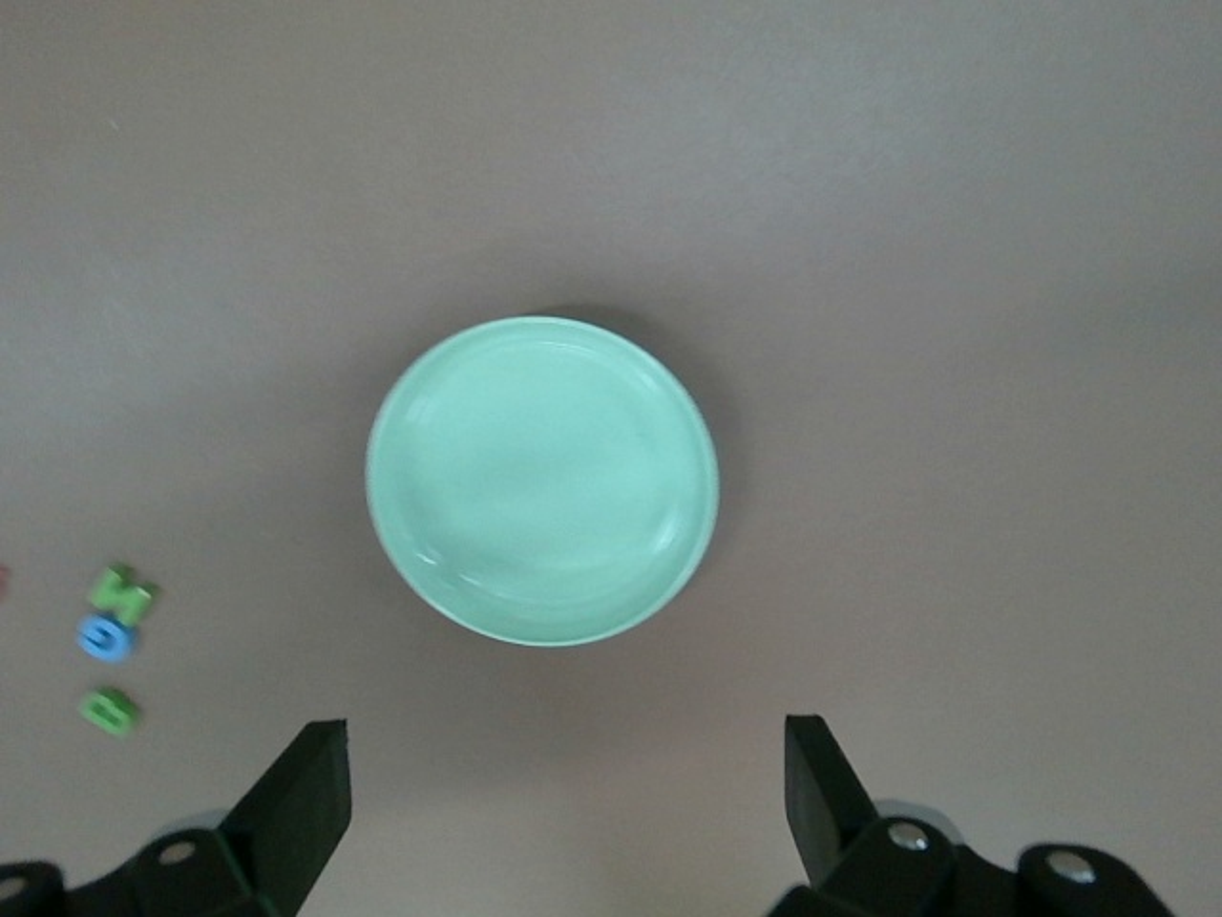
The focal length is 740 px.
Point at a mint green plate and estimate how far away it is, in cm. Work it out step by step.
Pixel: (541, 472)
Edges: (367, 481), (716, 481)
Apparent size = 716 - 367 = 349 px
True size ≈ 19.9 cm
Depth = focal length · true size / apparent size = 740 · 19.9 / 349 = 42.2 cm
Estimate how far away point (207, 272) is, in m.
0.42
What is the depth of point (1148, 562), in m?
0.44
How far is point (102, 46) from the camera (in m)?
0.39
